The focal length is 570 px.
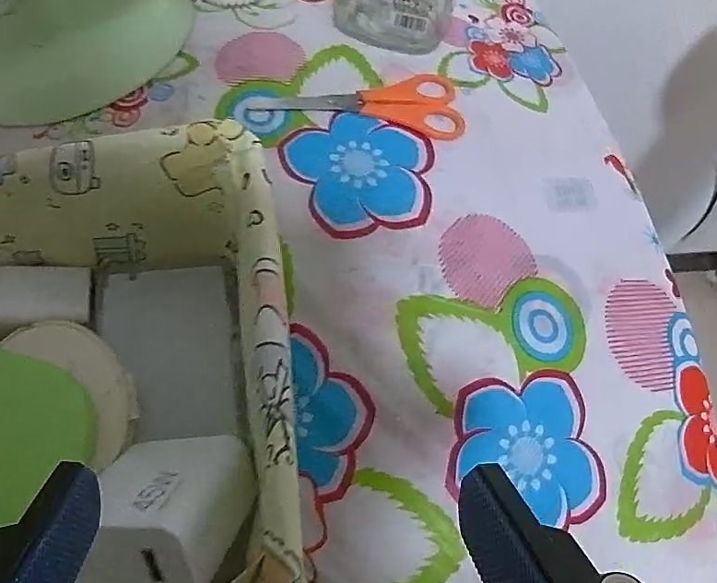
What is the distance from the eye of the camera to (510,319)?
0.28 metres

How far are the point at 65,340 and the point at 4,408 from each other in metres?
0.04

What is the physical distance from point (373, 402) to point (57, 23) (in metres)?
0.31

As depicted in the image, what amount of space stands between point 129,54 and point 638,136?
0.68 meters

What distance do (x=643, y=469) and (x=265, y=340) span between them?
0.21m

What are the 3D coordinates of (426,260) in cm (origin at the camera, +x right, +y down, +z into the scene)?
(3.5, -1.6, 28.7)

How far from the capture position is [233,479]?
16.4 centimetres

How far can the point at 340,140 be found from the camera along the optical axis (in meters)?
0.32

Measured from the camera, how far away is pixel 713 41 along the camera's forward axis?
563mm

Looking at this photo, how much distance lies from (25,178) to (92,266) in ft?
0.19

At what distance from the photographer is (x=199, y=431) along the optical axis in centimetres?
20.0

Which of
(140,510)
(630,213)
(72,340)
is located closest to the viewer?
(140,510)

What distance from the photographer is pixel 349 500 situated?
0.23m

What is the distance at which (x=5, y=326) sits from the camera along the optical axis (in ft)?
0.65

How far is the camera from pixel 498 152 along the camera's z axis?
1.079 ft

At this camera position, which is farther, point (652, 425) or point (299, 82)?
point (299, 82)

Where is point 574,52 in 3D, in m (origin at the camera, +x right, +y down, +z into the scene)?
(0.251, -0.269, 0.571)

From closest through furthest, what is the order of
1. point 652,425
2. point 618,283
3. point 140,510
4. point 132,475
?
1. point 140,510
2. point 132,475
3. point 652,425
4. point 618,283

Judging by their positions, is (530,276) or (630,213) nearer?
(530,276)

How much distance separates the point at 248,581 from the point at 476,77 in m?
0.33

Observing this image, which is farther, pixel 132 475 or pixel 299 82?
pixel 299 82

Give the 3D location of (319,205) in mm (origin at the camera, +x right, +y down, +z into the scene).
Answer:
(-20, -45, 295)

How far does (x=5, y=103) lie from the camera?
0.988ft
